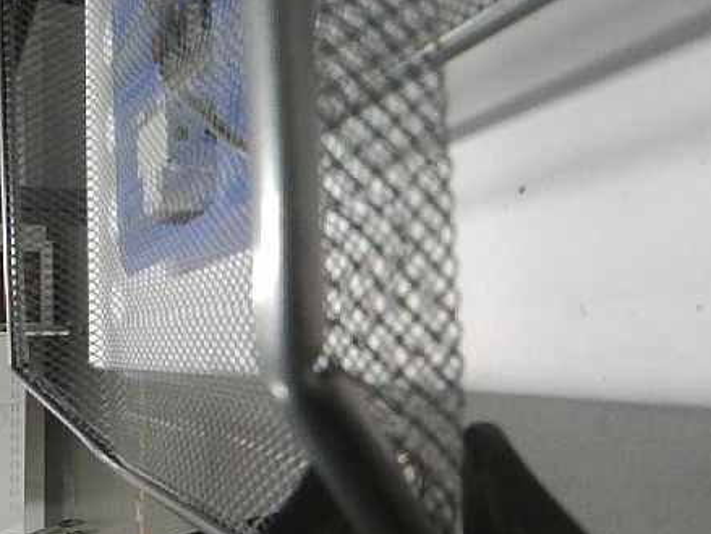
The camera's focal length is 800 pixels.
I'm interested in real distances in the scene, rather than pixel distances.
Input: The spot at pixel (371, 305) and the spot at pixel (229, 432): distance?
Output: 12.4 cm
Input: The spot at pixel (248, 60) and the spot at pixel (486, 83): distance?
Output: 19.1 cm
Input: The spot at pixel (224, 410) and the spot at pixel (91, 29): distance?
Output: 16.7 cm
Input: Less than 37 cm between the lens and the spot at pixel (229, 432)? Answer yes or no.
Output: yes
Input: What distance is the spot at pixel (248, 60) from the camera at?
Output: 6.6 cm
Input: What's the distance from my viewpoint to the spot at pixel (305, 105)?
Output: 6.5 cm
